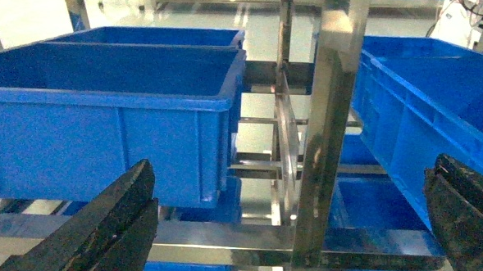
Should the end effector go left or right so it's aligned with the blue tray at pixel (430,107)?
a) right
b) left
a)
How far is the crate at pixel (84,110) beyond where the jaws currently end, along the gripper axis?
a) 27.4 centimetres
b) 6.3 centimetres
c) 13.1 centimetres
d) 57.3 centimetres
a)
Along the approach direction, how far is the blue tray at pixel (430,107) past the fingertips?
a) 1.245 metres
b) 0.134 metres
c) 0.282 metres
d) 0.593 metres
c)
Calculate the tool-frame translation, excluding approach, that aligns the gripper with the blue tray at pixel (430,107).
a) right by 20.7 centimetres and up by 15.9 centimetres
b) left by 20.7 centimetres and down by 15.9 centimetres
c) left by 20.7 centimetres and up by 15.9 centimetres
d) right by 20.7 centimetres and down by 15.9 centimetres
d)
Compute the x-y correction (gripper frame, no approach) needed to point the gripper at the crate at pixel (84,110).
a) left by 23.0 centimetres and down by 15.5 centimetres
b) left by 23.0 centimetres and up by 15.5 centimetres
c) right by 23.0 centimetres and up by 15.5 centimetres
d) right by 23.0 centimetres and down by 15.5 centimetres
a)
